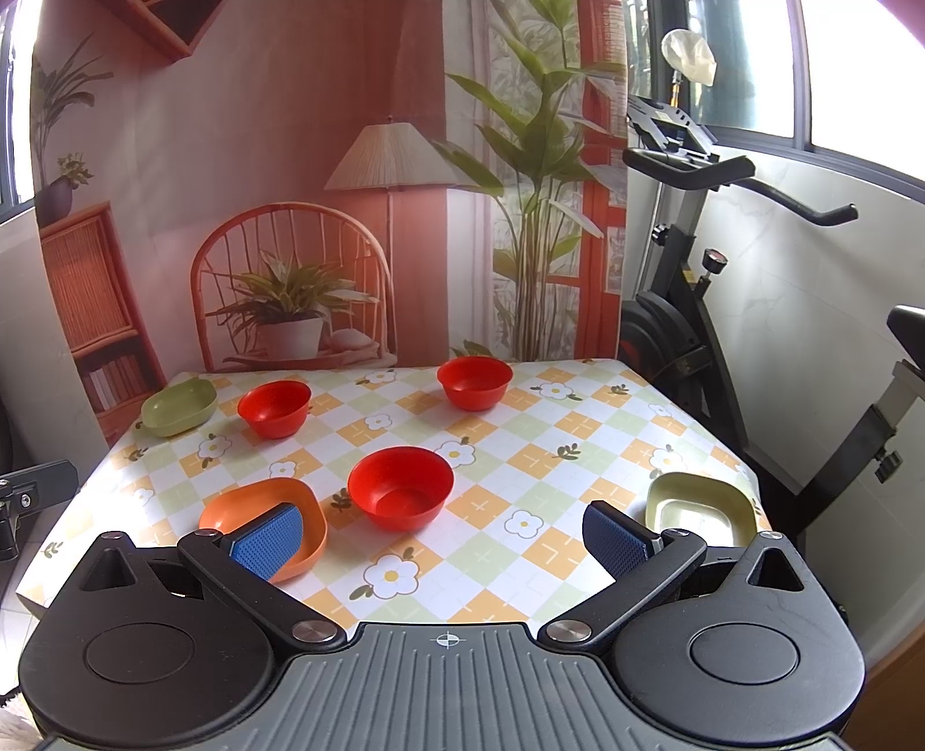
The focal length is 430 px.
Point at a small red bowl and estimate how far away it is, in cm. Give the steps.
Location: (403, 486)
Opposite edges: (369, 516), (434, 452)
Size in the image = sqrt((434 - 369)^2 + (516 - 452)^2) = 91 px
True size ≈ 10.7 cm
Distance = focal length * true size / size in the image = 430 * 10.7 / 91 = 50.6 cm
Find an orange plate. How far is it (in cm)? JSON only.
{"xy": [236, 506], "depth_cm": 47.0}
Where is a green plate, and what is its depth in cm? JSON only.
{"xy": [184, 405], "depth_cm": 69.1}
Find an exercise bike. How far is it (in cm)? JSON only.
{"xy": [669, 340], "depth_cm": 87.2}
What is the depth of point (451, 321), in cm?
89.1
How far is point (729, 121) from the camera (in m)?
0.935
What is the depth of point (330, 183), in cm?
68.4
